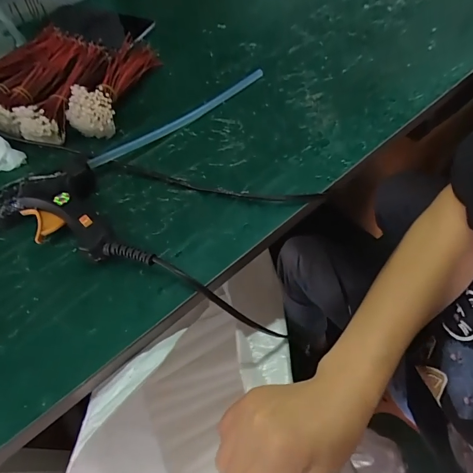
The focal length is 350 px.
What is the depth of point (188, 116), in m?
0.341
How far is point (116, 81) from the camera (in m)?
0.342
